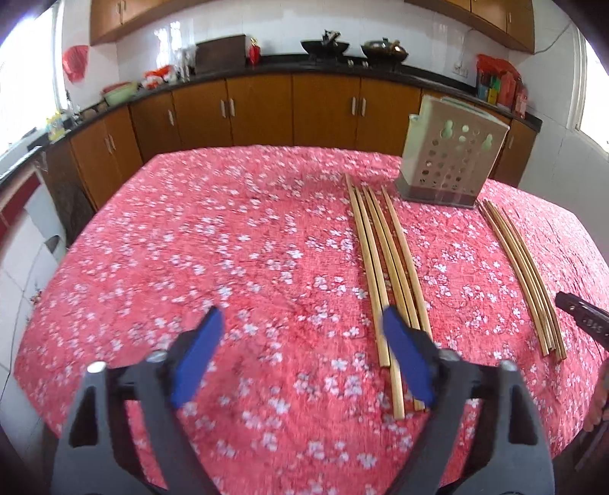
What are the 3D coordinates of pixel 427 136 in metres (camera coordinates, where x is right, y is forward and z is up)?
(0.147, 0.227, 0.133)

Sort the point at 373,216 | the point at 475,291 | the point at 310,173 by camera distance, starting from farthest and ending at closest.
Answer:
the point at 310,173 > the point at 373,216 > the point at 475,291

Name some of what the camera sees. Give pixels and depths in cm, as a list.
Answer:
- grey-green perforated plastic utensil holder (451, 152): 23.6 cm

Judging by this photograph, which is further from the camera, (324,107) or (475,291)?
(324,107)

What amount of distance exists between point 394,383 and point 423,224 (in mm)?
197

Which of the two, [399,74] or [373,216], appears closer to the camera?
[373,216]

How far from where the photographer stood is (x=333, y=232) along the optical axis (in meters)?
0.248

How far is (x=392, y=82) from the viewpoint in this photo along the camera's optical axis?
3.416 feet

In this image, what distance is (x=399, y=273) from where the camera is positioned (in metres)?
0.204

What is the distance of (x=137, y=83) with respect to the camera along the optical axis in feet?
4.187

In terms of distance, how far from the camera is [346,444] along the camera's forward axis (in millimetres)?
110

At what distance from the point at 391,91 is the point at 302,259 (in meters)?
1.375

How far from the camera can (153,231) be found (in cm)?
24.7

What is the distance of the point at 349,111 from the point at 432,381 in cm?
145.1

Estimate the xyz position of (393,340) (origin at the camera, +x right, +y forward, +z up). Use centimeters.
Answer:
(4.1, 9.6, -4.2)

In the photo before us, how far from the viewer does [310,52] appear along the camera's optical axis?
1138 mm

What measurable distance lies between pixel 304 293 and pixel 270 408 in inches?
3.84

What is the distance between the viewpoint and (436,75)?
1325 mm
